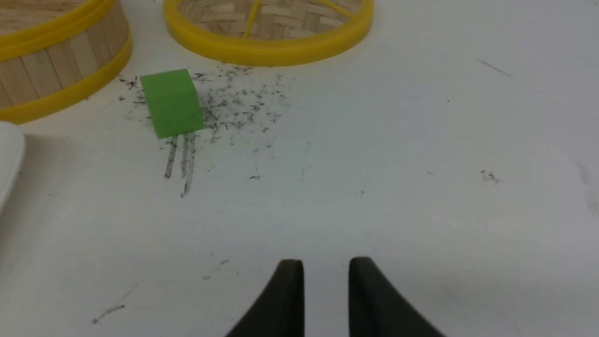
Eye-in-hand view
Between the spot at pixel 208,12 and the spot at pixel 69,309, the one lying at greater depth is the spot at pixel 208,12.
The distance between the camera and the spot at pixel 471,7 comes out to 51 cm.
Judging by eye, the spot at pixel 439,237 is 27 cm from the camera.
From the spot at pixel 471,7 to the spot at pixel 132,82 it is 37 cm.
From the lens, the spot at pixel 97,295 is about 24 cm away.
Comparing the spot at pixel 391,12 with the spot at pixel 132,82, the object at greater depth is the spot at pixel 391,12.
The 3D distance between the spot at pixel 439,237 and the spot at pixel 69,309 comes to 21 cm.
